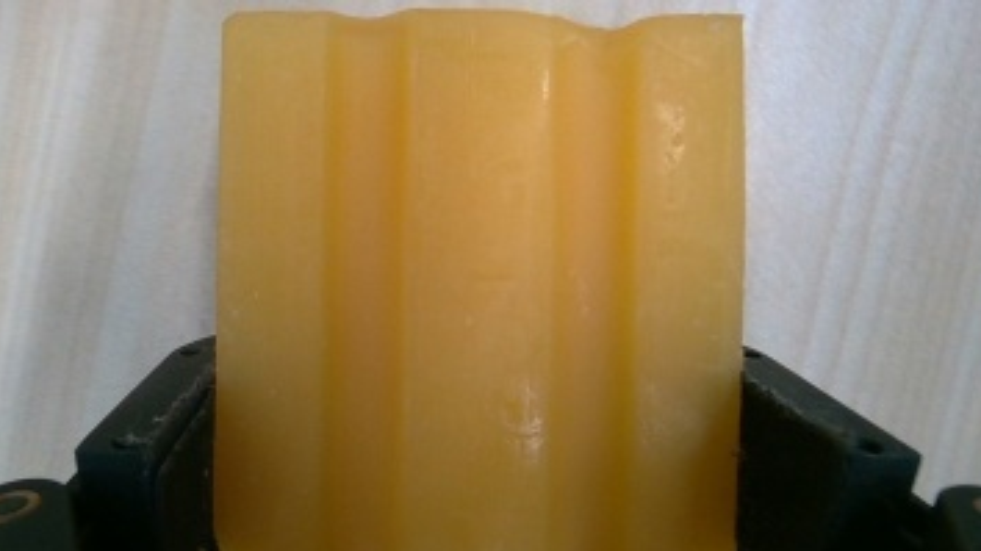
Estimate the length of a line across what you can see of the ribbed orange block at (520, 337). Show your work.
Physical size ≈ 6.7 cm
Edge pixels: (220, 337), (738, 337)
Size in the image = 738 - 220 = 518 px
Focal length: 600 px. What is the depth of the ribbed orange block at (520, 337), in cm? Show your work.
Distance from the camera = focal length * physical size / size in the image = 600 * 6.7 / 518 = 7.8 cm
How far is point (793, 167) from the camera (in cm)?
11.0
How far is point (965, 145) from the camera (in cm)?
10.8
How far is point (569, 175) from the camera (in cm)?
7.5
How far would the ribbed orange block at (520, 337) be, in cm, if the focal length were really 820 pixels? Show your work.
Distance from the camera = focal length * physical size / size in the image = 820 * 6.7 / 518 = 10.6 cm
